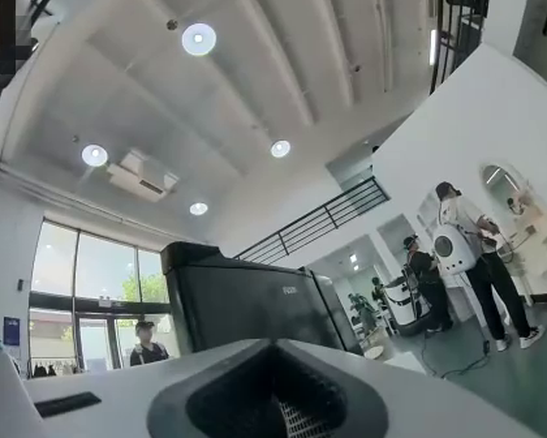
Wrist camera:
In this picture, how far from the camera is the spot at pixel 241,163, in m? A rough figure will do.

6.57

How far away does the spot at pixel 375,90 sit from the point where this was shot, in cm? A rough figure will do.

545

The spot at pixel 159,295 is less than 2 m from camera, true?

Nope

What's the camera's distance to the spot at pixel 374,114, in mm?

5570

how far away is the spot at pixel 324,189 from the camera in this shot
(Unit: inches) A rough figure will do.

220

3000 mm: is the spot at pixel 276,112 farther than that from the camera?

Yep

